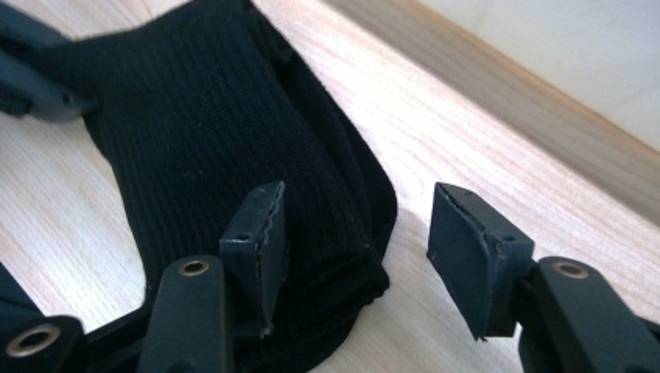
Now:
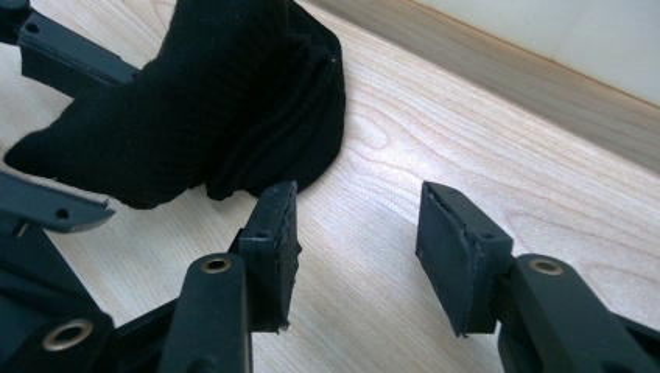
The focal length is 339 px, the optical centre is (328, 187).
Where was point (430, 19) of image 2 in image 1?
[471, 47]
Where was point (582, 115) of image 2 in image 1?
[624, 179]
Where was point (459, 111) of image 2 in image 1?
[500, 161]
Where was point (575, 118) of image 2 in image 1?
[616, 181]
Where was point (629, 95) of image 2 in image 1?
out of view
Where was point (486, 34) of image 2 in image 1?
[531, 75]
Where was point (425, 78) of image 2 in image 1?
[464, 119]
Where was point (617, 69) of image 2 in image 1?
out of view
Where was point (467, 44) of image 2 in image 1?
[510, 83]
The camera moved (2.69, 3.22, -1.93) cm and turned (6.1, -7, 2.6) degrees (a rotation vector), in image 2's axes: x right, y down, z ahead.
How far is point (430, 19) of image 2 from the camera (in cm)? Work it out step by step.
Same point in image 1: (471, 47)
Lens distortion: small
Corrected for the turn = (471, 47) rotated by (-6.1, 7, -2.6) degrees = (510, 73)
Disparity in x = 510 − 430 = 80 px
Pixels from centre = 510 − 328 = 182 px
Depth = (focal length × move right − pixels from centre × move ahead) / disparity = (339 × 2.69 − 182 × (-1.93)) / 80 = (911.91 − (-351.26)) / 80 = 1263.17 / 80 = 15.8 cm
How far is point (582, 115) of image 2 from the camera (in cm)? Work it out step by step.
Same point in image 1: (624, 179)
Lens distortion: small
Corrected for the turn = (624, 179) rotated by (-6.1, 7, -2.6) degrees = (707, 200)
Disparity in x = 707 − 582 = 125 px
Pixels from centre = 707 − 328 = 379 px
Depth = (focal length × move right − pixels from centre × move ahead) / disparity = (339 × 2.69 − 379 × (-1.93)) / 125 = (911.91 − (-731.47)) / 125 = 1643.38 / 125 = 13.1 cm
